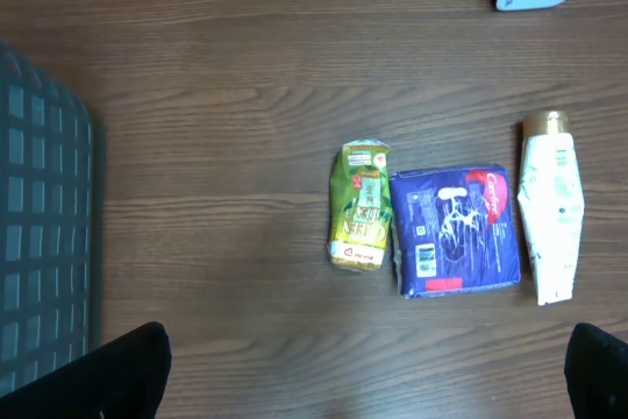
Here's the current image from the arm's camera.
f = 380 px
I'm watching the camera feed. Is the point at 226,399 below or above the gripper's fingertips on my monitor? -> Below
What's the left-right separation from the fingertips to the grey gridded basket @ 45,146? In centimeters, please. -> Left by 27.6 centimeters
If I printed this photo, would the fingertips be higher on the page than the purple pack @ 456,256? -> No
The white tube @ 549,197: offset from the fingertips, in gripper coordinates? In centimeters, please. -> Right by 20.8 centimeters, then down by 9.6 centimeters, then forward by 30.7 centimeters
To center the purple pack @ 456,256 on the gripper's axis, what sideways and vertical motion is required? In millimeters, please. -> Right by 96 millimeters, then down by 135 millimeters
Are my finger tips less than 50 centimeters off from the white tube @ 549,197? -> Yes
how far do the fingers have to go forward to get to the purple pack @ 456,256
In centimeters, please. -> 24.8 centimeters
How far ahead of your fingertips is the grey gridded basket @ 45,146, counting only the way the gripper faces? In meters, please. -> 0.248 meters
